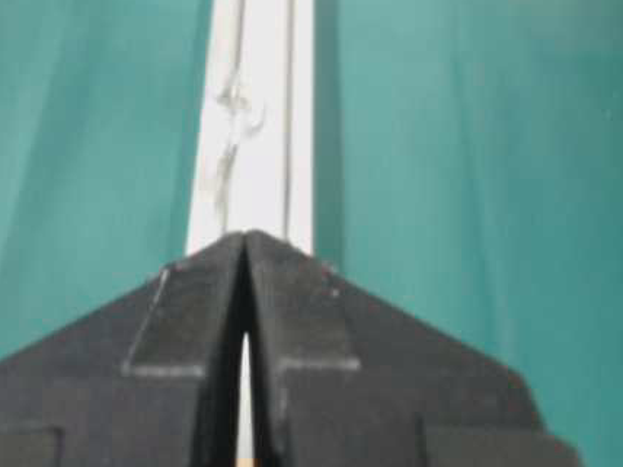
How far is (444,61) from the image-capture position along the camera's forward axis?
1.919 ft

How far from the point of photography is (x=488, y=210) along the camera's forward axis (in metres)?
0.520

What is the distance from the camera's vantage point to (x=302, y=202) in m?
0.464

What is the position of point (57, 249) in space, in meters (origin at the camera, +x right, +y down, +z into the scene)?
(-0.123, 0.008, 0.450)

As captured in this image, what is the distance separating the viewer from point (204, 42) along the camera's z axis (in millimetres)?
557

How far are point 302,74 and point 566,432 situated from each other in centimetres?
22.8

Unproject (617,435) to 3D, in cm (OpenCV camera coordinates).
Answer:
(14.2, 9.4, 45.2)

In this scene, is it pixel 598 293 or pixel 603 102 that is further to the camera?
pixel 603 102

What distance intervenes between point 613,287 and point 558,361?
0.061 m

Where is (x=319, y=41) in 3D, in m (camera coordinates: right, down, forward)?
(0.005, -0.117, 0.574)

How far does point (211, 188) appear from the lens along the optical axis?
457 mm

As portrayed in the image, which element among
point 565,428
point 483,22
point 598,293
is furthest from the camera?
point 483,22

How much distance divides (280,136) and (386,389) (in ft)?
1.335

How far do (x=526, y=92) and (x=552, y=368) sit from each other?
0.626 ft

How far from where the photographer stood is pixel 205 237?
438 mm

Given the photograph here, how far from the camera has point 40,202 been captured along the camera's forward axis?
0.463 metres

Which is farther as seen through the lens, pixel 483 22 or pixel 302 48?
pixel 483 22

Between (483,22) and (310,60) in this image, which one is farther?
(483,22)

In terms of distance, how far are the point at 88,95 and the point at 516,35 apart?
0.277 m

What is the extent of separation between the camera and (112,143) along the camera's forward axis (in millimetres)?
497

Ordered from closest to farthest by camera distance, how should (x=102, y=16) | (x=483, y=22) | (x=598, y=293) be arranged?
(x=598, y=293)
(x=102, y=16)
(x=483, y=22)

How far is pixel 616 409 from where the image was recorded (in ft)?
1.508

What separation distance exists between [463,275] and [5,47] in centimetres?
28.4
